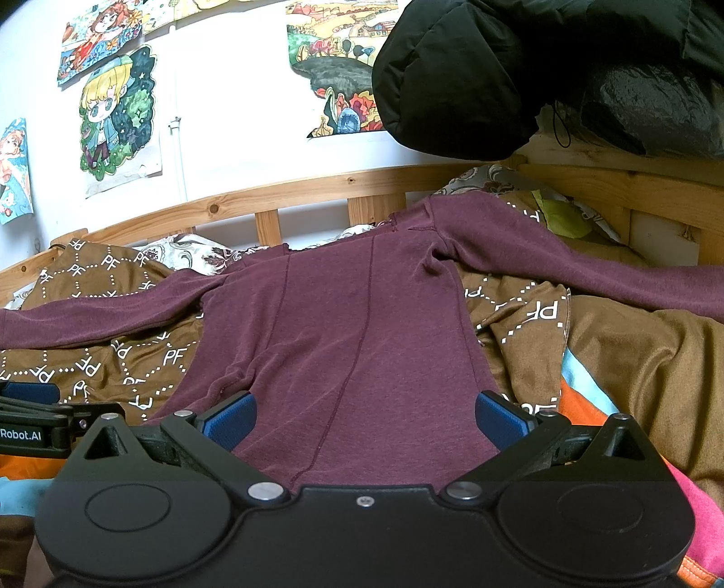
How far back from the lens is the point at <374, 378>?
I'd say 30.1 cm.

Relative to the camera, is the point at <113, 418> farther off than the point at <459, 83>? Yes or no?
no

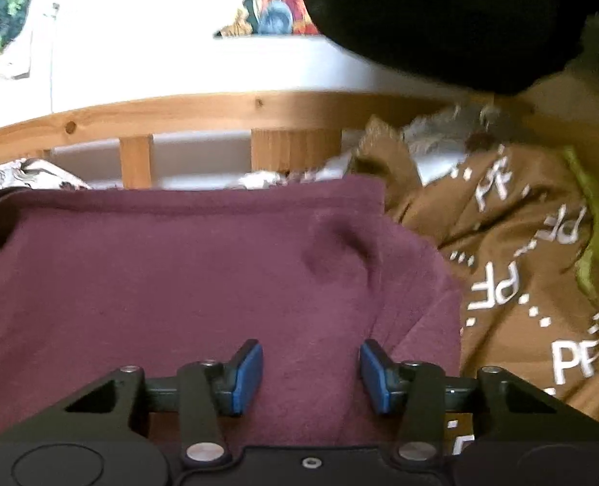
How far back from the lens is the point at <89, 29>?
I'd say 43.8 cm.

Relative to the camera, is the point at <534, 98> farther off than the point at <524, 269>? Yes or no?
yes

